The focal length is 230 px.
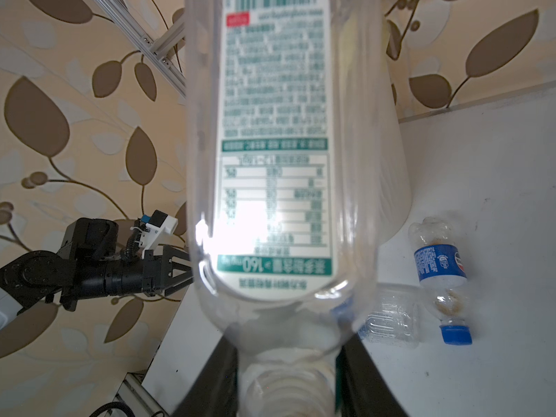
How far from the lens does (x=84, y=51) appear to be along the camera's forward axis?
580 mm

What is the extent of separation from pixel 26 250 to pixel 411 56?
0.887 meters

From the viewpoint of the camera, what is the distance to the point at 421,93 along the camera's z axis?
508 mm

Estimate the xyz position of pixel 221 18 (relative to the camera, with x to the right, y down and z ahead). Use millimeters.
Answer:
(-18, -57, 75)

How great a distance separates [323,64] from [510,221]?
422mm

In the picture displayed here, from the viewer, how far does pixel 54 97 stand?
543 millimetres

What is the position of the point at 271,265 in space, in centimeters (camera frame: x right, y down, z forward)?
(-0.2, 1.6, 7.2)

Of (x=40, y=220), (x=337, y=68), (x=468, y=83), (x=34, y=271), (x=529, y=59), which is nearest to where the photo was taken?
(x=337, y=68)

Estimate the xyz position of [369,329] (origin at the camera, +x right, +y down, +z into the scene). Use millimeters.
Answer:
(144, 178, 366)

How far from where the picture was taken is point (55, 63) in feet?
1.781

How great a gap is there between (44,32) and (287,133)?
77.3 cm

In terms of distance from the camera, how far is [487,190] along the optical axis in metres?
0.368

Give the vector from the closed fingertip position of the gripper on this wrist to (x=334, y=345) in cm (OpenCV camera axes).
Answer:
(1.5, -0.7, -1.9)

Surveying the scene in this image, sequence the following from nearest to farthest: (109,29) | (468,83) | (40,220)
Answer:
1. (468,83)
2. (40,220)
3. (109,29)

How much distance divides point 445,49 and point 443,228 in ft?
1.114

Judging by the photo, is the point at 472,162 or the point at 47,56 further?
the point at 47,56

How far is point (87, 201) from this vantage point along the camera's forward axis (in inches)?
23.36

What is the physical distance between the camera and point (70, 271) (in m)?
0.388

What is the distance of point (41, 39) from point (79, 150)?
0.225 m

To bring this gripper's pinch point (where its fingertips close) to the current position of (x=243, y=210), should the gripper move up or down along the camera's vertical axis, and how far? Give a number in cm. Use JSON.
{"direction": "up", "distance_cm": 4.8}

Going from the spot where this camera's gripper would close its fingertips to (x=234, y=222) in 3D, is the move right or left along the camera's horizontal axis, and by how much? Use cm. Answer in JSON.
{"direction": "left", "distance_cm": 1.7}

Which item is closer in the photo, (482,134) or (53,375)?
(482,134)

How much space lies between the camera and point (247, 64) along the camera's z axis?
0.073m

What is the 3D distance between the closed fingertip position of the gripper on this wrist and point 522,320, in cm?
35.2

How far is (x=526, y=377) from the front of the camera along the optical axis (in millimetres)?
252

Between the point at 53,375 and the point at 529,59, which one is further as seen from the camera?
the point at 53,375

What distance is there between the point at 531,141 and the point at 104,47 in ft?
3.088
